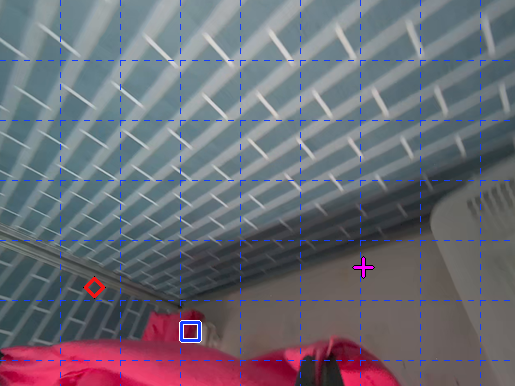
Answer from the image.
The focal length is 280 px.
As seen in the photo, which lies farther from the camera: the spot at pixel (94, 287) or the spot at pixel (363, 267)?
the spot at pixel (94, 287)
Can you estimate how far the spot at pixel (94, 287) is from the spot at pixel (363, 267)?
790mm
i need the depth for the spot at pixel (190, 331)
704mm
